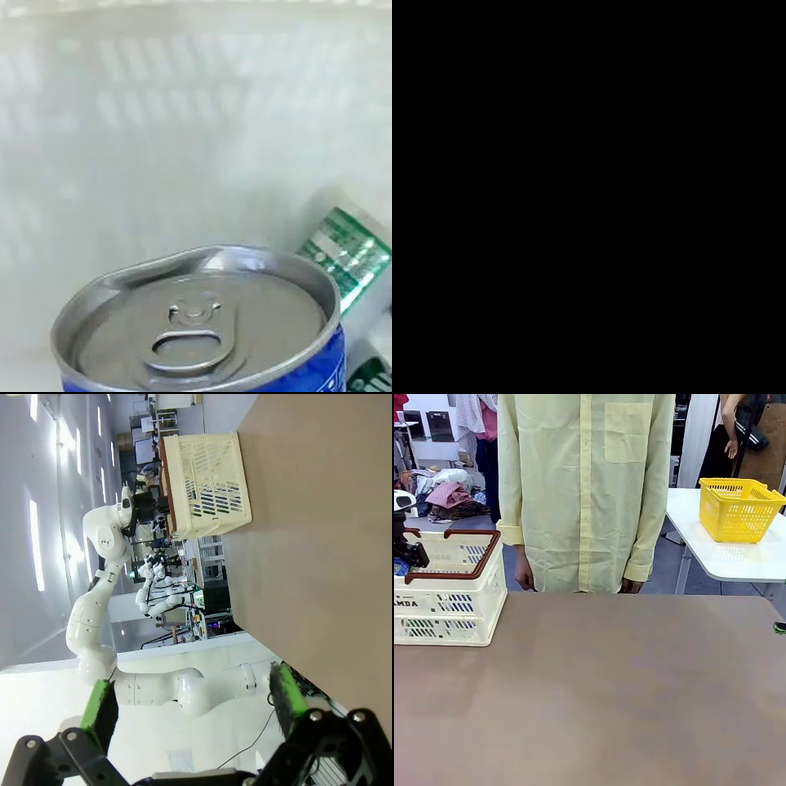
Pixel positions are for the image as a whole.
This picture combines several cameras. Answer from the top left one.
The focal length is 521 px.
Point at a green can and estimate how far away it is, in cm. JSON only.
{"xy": [359, 259], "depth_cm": 22.8}
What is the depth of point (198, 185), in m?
0.255
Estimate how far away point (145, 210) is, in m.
0.256
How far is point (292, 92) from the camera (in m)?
0.245
